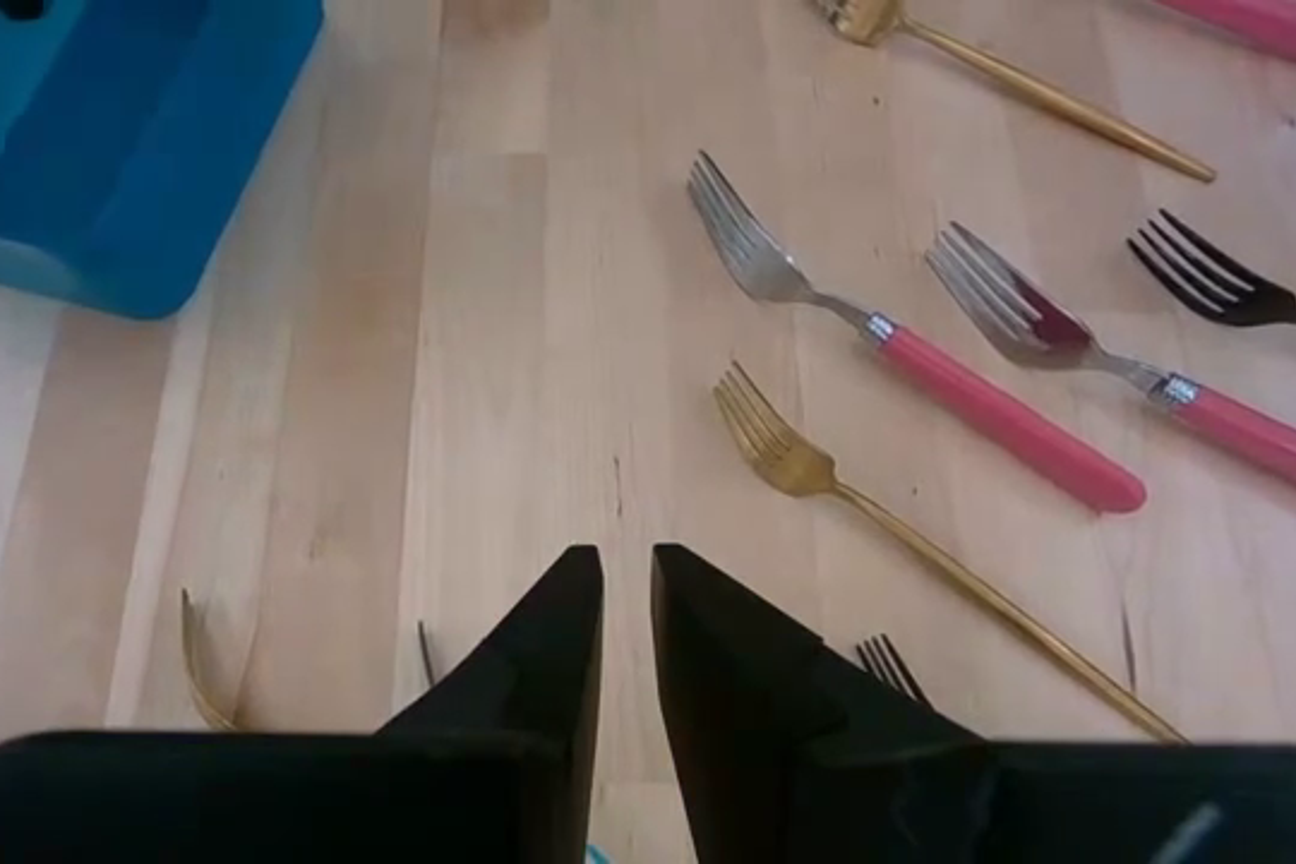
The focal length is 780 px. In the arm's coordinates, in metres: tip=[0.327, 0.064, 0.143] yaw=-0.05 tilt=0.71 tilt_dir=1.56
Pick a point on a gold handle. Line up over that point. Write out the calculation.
Gold handle: at (1040, 94)
Where the gripper would land: (600, 663)
Offset right in the picture ≈ 0.186 m
Offset up in the picture ≈ 0.222 m
Picture right, in the arm's axes = (cos(yaw), sin(yaw)) = (cos(-0.05), sin(-0.05)) = (0.999, -0.050)
Picture up, in the arm's axes = (-sin(yaw), cos(yaw)) = (0.050, 0.999)
Move = offset right × picture right + offset up × picture up = 0.186 × (0.999, -0.050) + 0.222 × (0.050, 0.999) = (0.197, 0.212) m
Goal = tip + move = (0.327, 0.064) + (0.197, 0.212) = (0.524, 0.276) m
Length of the move = √(0.197² + 0.212²) = 0.289 m
Lined up before moving (within 0.02 m)? 0.289 ≥ 0.02, so no
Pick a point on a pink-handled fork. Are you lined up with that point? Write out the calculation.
Pink-handled fork: at (1030, 327)
Where the gripper would land: (600, 663)
Offset right in the picture ≈ 0.153 m
Offset up in the picture ≈ 0.111 m
Picture right, in the arm's axes = (cos(yaw), sin(yaw)) = (cos(-0.05), sin(-0.05)) = (0.999, -0.050)
Picture up, in the arm's axes = (-sin(yaw), cos(yaw)) = (0.050, 0.999)
Move = offset right × picture right + offset up × picture up = 0.153 × (0.999, -0.050) + 0.111 × (0.050, 0.999) = (0.158, 0.103) m
Goal = tip + move = (0.327, 0.064) + (0.158, 0.103) = (0.485, 0.167) m
Length of the move = √(0.158² + 0.103²) = 0.189 m
Lined up (within 0.02 m)? 0.189 ≥ 0.02, so no
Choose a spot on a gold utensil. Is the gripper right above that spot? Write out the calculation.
Gold utensil: at (795, 466)
Where the gripper would land: (600, 663)
Offset right in the picture ≈ 0.067 m
Offset up in the picture ≈ 0.063 m
Picture right, in the arm's axes = (cos(yaw), sin(yaw)) = (cos(-0.05), sin(-0.05)) = (0.999, -0.050)
Picture up, in the arm's axes = (-sin(yaw), cos(yaw)) = (0.050, 0.999)
Move = offset right × picture right + offset up × picture up = 0.067 × (0.999, -0.050) + 0.063 × (0.050, 0.999) = (0.070, 0.060) m
Goal = tip + move = (0.327, 0.064) + (0.070, 0.060) = (0.397, 0.124) m
Length of the move = √(0.070² + 0.060²) = 0.092 m
Lined up (within 0.02 m)? 0.092 ≥ 0.02, so no
